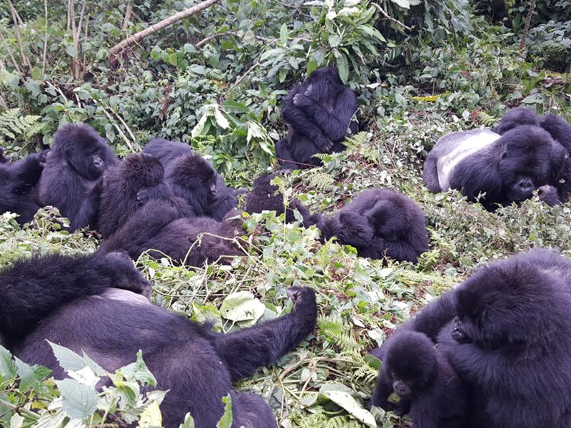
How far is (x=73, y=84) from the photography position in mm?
7691

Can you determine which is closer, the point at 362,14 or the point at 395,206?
the point at 395,206

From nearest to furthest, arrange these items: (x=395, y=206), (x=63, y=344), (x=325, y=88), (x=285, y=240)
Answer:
(x=63, y=344)
(x=285, y=240)
(x=395, y=206)
(x=325, y=88)

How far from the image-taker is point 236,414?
2.67 metres

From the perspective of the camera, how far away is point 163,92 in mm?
7870

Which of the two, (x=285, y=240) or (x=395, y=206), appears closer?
(x=285, y=240)

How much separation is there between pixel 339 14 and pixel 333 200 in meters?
2.60

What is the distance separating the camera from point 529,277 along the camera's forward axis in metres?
2.79

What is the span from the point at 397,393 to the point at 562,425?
29.5 inches

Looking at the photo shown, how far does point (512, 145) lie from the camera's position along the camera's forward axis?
248 inches

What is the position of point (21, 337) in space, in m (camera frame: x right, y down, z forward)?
(-1.32, 0.62, 2.85)

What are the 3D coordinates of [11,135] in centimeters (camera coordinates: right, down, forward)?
(-323, -93, 669)

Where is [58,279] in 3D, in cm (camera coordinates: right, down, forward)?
(-116, 33, 290)

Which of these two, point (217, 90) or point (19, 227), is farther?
point (217, 90)

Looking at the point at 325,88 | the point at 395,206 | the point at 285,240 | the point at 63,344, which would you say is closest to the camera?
the point at 63,344

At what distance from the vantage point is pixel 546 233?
5.32 meters

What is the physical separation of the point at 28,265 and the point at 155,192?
2.25 m

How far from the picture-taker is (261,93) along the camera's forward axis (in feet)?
25.3

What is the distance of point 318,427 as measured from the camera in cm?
296

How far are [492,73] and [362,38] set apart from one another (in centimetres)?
209

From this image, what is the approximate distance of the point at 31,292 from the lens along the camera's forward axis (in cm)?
281

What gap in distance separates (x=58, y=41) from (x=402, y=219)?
5614 mm

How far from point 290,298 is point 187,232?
1472mm
